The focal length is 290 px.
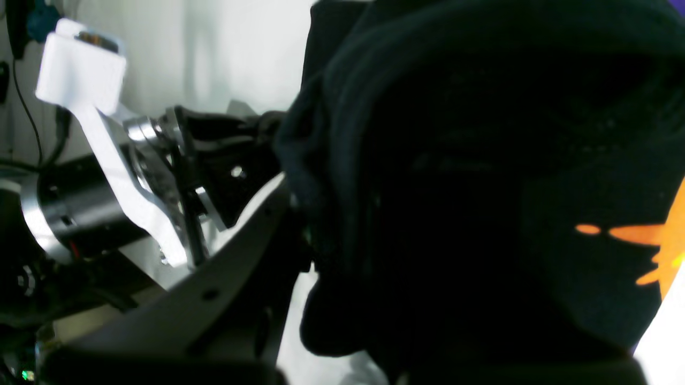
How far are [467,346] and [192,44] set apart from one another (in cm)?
34.2

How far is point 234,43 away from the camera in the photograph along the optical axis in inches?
10.34

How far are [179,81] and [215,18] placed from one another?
0.078 m

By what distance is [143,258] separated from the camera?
35.9cm

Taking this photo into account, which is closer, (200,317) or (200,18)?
(200,317)

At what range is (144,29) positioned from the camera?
0.321 meters

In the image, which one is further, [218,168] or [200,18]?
[200,18]

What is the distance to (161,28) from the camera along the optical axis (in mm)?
308

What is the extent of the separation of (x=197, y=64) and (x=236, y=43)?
0.186 feet

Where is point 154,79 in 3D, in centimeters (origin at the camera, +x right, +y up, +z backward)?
(-21.0, 12.6, -32.4)

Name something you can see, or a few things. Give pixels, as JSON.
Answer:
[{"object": "dark cloth", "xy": [471, 203]}]

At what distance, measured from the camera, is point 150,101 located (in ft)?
1.088

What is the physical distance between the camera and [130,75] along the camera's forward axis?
34.5cm

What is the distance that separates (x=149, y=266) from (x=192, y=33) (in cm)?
26.9

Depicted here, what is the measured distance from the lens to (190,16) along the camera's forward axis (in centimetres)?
28.5

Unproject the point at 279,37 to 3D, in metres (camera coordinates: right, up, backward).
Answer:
(-0.053, 0.128, -0.240)

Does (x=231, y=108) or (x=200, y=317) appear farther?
(x=231, y=108)

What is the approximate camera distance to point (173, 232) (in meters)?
0.170
